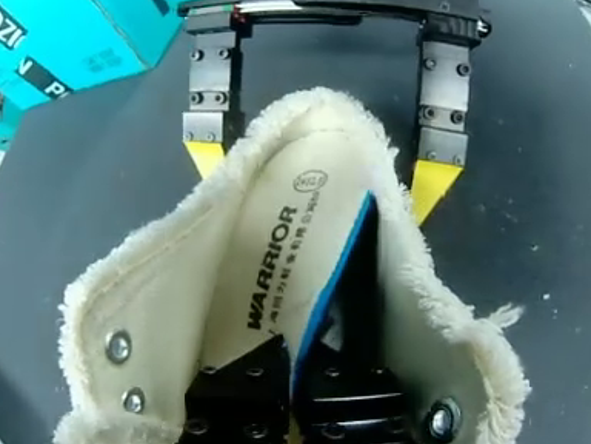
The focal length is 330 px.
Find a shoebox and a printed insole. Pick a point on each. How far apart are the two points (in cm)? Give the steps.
Shoebox: at (86, 17), depth ~ 18.1 cm
Printed insole: at (288, 190), depth ~ 12.5 cm
Offset across the image ~ 21.9 cm
Depth offset = 18.1 - 12.5 = 5.6 cm
Distance = sqrt(offset across the image**2 + depth offset**2) = sqrt(21.9**2 + 5.6**2) = 22.6 cm
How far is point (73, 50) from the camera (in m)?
0.216
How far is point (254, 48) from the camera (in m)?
0.221
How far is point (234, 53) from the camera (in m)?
0.126
